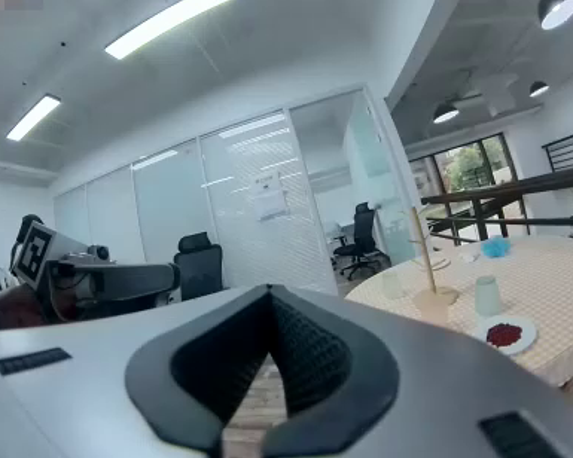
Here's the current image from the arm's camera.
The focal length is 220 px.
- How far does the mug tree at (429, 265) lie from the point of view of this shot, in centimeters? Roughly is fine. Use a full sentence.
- The range from the camera to the mug tree at (429, 265) is 73 centimeters.
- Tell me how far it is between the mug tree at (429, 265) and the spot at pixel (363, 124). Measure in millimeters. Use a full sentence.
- Measured in 3D, the distance from the mug tree at (429, 265) to the spot at pixel (363, 124) is 2303 millimeters.
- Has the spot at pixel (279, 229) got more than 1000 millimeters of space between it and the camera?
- Yep
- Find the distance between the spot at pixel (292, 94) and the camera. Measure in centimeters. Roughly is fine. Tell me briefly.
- The depth of the spot at pixel (292, 94) is 223 centimeters.
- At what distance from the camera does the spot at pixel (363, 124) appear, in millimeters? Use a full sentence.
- In camera coordinates, the spot at pixel (363, 124) has a depth of 2489 millimeters.
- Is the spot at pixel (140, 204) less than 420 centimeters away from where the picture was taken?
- Yep
